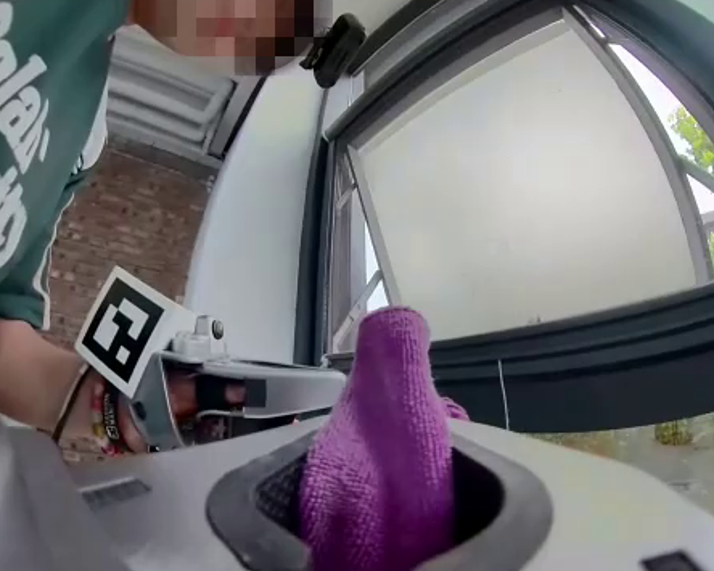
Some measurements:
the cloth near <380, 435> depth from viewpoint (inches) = 2.9
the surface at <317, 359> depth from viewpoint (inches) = 21.7
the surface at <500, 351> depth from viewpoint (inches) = 10.5
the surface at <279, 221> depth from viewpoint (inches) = 25.3
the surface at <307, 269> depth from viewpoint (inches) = 25.0
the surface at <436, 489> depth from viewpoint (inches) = 2.3
